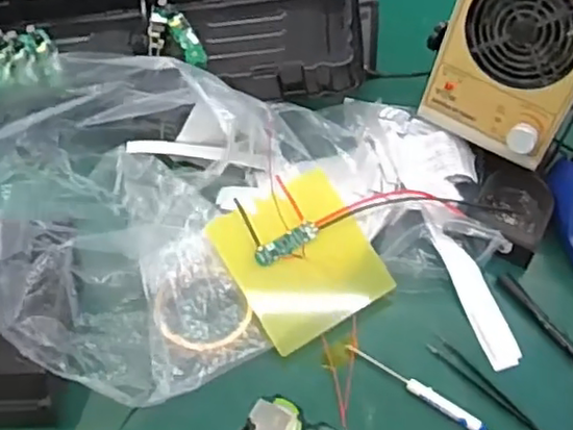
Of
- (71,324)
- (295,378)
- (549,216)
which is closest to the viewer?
(71,324)

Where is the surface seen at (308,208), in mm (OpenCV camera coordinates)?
(21, -6, 653)

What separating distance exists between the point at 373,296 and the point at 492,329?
0.378 feet

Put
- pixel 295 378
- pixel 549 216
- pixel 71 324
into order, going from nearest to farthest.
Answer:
pixel 71 324, pixel 295 378, pixel 549 216

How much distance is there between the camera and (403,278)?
2.187ft

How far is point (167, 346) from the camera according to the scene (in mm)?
584

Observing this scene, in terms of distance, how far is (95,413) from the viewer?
57.3 centimetres

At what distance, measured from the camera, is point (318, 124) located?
0.68m

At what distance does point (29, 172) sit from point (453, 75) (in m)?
0.42

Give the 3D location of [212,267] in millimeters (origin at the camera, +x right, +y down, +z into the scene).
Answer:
(-68, 47, 620)

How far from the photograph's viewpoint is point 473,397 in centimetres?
60.3

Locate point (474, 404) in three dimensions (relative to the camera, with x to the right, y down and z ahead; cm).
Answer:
(16.4, 16.5, 59.7)

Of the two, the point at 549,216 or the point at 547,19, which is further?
the point at 549,216

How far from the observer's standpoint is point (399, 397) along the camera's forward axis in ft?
1.94

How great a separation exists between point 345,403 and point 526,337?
18.4 centimetres

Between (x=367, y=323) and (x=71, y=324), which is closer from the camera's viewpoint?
(x=71, y=324)

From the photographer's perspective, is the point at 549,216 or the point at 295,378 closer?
the point at 295,378

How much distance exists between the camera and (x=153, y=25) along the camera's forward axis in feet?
2.47

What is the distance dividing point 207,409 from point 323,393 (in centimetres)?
10.1

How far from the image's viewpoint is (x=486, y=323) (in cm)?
64.3

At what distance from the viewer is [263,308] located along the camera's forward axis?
62.2 centimetres

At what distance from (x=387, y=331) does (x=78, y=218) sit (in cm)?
30.3

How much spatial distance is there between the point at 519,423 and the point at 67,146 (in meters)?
0.50
